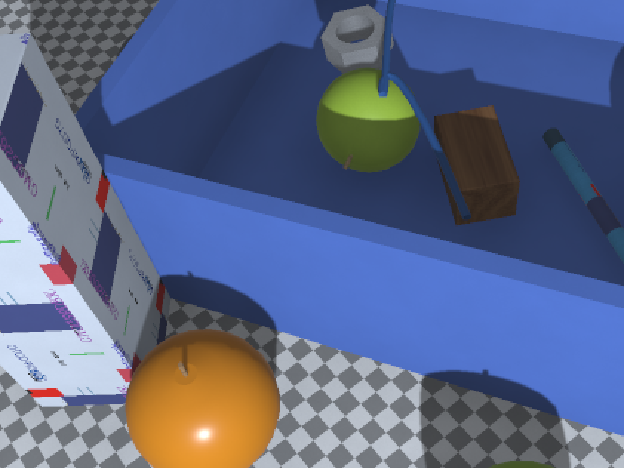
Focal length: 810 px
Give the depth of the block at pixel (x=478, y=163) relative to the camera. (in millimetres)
482
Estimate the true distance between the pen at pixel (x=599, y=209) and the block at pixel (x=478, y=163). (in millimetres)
78
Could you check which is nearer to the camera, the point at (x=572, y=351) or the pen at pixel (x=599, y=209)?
point at (x=572, y=351)
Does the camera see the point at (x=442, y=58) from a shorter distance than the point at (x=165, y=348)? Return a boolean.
False
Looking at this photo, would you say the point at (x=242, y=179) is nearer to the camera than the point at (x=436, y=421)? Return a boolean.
False
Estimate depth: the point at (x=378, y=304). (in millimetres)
403
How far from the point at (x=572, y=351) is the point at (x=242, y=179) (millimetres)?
259
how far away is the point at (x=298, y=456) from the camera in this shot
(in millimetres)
431
